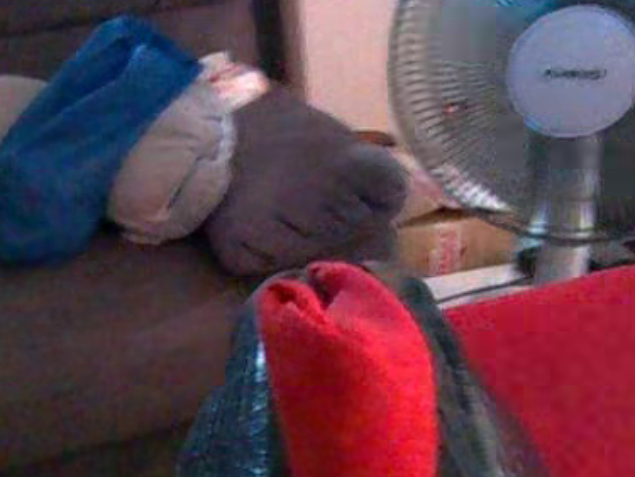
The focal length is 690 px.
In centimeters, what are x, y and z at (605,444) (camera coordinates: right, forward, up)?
(3.8, 9.0, -2.7)

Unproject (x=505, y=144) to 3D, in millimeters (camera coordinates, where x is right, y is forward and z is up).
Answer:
(168, 620, 84)

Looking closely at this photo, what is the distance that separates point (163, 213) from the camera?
931 millimetres

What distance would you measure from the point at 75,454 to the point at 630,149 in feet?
2.51

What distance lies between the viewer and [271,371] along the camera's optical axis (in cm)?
6.1

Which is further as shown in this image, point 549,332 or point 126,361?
point 126,361

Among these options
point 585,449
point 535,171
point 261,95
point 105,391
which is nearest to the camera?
point 585,449

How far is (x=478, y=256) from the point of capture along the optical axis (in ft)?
3.54

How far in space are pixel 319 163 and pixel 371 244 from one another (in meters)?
0.13

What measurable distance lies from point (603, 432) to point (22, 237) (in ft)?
2.93

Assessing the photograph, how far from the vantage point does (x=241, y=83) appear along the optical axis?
118.4 centimetres

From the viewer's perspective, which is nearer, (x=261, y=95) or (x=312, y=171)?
(x=312, y=171)

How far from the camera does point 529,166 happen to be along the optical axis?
62.7 centimetres

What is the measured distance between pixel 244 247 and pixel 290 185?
10.1 centimetres

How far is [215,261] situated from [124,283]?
0.13 m

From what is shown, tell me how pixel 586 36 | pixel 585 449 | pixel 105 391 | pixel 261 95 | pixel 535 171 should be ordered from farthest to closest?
pixel 261 95
pixel 105 391
pixel 535 171
pixel 586 36
pixel 585 449

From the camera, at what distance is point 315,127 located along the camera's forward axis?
100.6 cm

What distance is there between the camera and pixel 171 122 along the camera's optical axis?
3.025ft

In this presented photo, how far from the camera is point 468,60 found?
62.2cm

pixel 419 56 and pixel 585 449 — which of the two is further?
pixel 419 56

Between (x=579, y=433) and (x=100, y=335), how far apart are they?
824 mm

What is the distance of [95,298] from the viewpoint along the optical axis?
2.859ft

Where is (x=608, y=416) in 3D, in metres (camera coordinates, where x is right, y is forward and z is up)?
(0.039, 0.092, -0.024)
